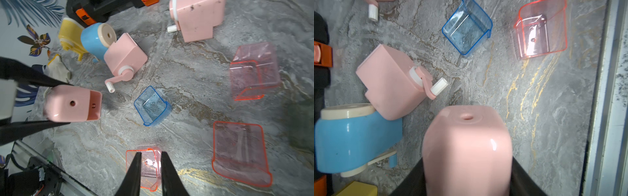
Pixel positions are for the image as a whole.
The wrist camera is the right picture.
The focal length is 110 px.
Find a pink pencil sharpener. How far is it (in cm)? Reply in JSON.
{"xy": [467, 149], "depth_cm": 6.1}
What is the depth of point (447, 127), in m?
0.066
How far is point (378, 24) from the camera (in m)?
0.189
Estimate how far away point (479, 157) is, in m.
0.061
